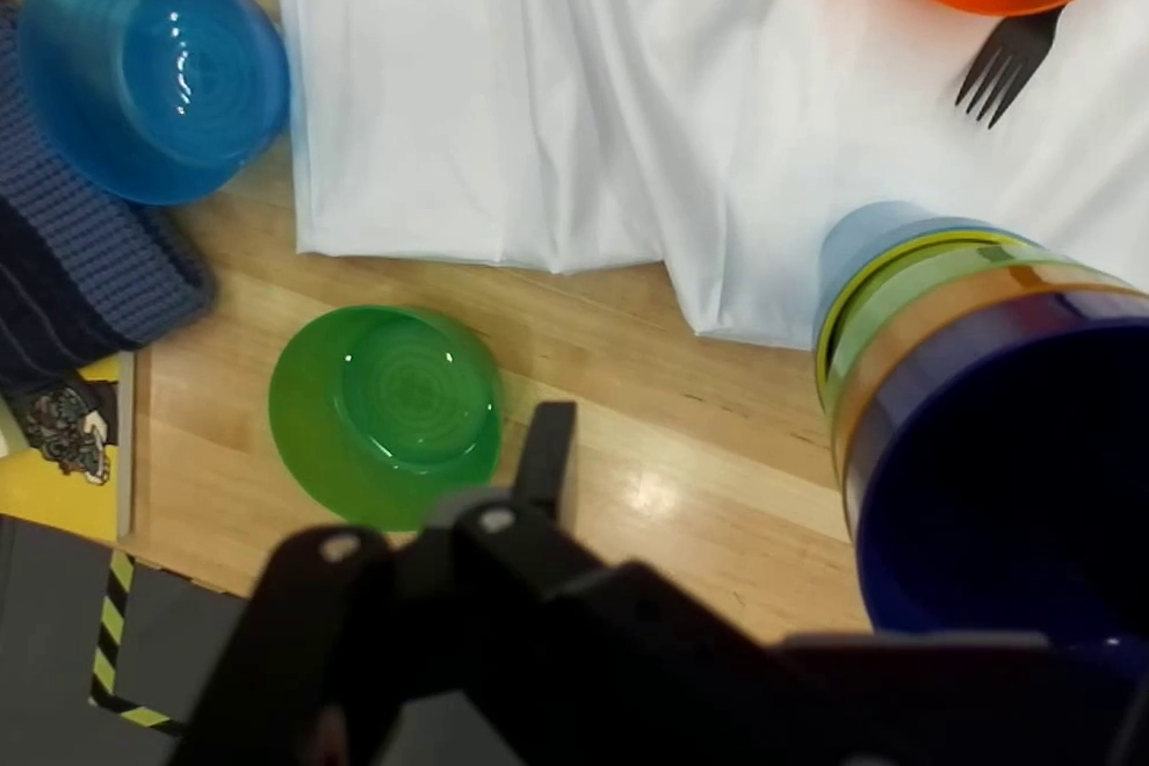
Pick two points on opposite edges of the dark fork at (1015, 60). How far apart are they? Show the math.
Actual size ≈ 2.6 cm
Endpoints: (985, 41), (1034, 73)
Size in the image = √((1034 − 985)² + (73 − 41)²) = 59 px
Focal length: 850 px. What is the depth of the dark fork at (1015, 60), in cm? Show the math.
Depth = focal length × actual size / size in the image = 850 × 2.6 / 59 = 37.5 cm
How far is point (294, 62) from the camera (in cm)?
41.3
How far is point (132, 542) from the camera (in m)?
0.52
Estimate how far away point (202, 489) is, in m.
0.50
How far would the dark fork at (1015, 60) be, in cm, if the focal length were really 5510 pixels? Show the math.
Depth = focal length × actual size / size in the image = 5510 × 2.6 / 59 = 242.8 cm
